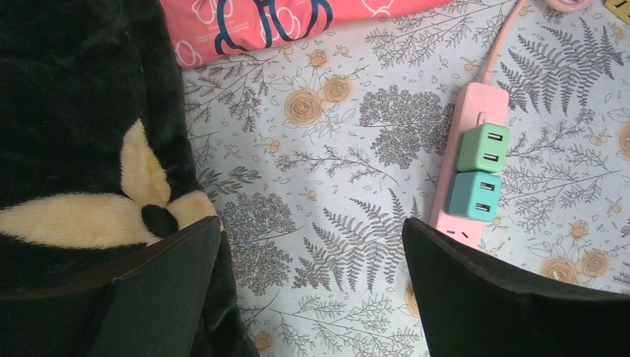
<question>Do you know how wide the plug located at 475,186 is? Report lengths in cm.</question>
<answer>4.1 cm.</answer>
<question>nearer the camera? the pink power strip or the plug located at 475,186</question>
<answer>The plug.</answer>
